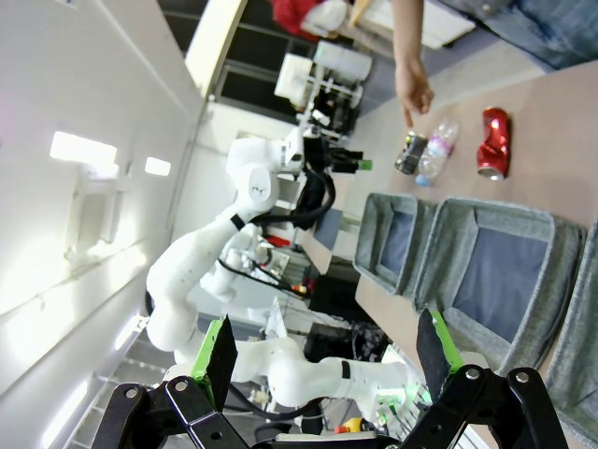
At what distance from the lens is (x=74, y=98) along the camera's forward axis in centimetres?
188.2

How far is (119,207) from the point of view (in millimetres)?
2974

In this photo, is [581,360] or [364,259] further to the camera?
[364,259]

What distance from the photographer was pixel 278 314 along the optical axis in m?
2.397

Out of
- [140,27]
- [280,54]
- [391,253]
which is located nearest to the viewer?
[391,253]

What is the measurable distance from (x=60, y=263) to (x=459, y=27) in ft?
11.473

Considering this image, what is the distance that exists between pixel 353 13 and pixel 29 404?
385.0 cm

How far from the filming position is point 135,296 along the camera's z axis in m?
3.775

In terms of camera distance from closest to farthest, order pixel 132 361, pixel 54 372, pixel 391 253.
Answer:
pixel 391 253 → pixel 54 372 → pixel 132 361

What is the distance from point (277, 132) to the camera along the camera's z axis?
4.769 m

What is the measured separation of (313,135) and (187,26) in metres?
4.131

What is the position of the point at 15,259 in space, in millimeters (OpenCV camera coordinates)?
(-1706, 163, 1574)

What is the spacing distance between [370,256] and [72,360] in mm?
2777

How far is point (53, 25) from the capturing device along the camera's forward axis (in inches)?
54.75

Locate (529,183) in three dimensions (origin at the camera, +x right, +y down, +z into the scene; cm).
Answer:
(37.4, -7.9, 46.3)

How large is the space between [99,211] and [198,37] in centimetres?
274.7

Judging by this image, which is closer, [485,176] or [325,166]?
[485,176]

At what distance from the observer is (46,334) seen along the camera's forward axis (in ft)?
6.312

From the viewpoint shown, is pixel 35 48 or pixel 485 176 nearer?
pixel 485 176

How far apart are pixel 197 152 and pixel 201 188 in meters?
0.540

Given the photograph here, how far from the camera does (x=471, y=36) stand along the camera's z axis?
2167mm

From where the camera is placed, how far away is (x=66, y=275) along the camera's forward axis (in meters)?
2.216

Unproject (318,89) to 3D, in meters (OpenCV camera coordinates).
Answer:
(0.260, -1.789, 4.047)
